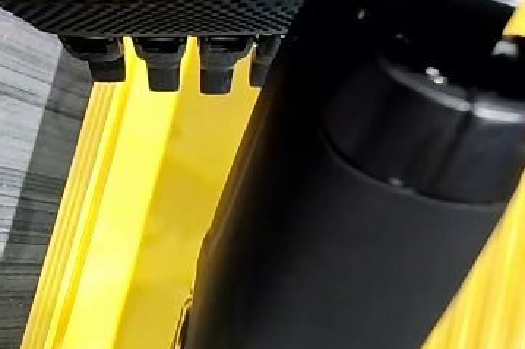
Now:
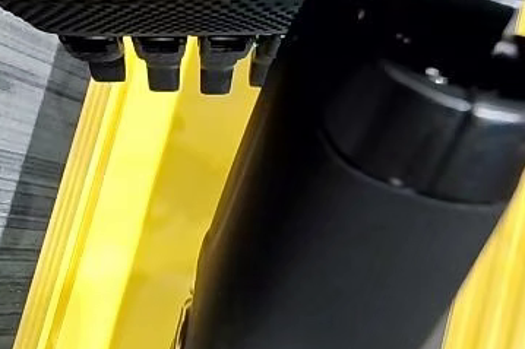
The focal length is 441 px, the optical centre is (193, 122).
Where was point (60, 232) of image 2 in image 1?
[62, 246]
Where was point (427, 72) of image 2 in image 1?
on the gripper
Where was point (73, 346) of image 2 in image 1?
out of view
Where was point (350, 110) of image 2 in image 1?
on the gripper
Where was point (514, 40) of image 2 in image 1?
on the gripper
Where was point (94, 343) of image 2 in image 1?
out of view
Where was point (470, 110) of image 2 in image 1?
on the gripper
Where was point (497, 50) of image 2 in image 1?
on the gripper
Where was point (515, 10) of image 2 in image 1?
on the gripper
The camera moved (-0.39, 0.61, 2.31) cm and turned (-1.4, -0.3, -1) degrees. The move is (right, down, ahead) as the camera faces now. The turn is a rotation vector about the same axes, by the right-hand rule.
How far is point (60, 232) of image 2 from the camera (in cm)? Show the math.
In image 1: (62, 246)
Lens distortion: small
Corrected for the turn = (62, 246) rotated by (1.4, 0.3, 1) degrees = (63, 232)
Disparity in x = 63 - 60 = 3 px, too small to triangulate
Estimated depth ~ 46.8 cm
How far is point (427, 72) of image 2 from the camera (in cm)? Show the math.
In image 1: it moves with the camera, so can't triangulate
Estimated depth ~ 5.4 cm
